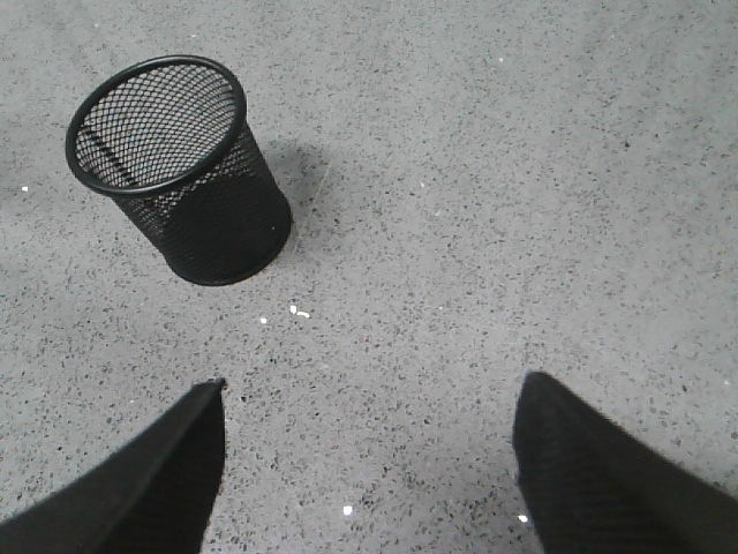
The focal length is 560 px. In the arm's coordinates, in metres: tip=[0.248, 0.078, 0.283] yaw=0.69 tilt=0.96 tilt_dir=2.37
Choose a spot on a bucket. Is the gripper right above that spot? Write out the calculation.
Bucket: at (186, 173)
Where the gripper would land: (439, 540)
Offset right in the image: about -0.091 m
Offset up in the image: about 0.138 m
Image right, in the arm's axes = (cos(yaw), sin(yaw)) = (cos(0.69), sin(0.69)) = (0.771, 0.637)
Image up, in the arm's axes = (-sin(yaw), cos(yaw)) = (-0.637, 0.771)
Move = offset right * image right + offset up * image up = -0.091 * (0.771, 0.637) + 0.138 * (-0.637, 0.771) = (-0.158, 0.048) m
New position = tip + move = (0.248, 0.078) + (-0.158, 0.048) = (0.090, 0.126) m
Length of the move = sqrt((-0.158)^2 + 0.048^2) = 0.165 m
Lined up (within 0.02 m)? 0.165 >= 0.02, so no
